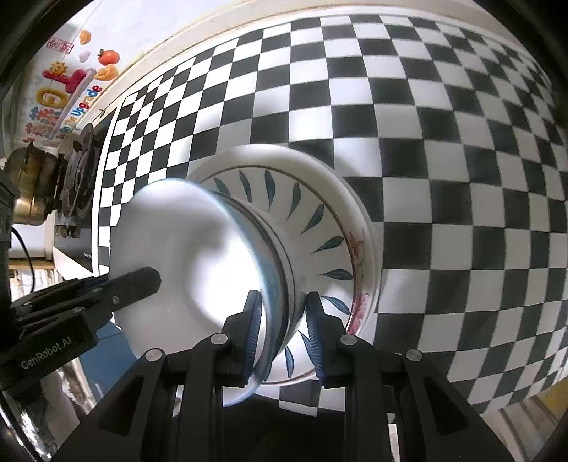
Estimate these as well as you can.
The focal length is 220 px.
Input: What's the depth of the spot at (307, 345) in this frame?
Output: 0.162 meters
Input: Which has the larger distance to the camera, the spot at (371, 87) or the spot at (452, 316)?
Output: the spot at (371, 87)
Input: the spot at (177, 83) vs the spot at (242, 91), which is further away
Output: the spot at (177, 83)
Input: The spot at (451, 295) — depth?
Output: 0.149 meters
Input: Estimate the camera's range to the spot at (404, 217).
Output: 0.166 meters
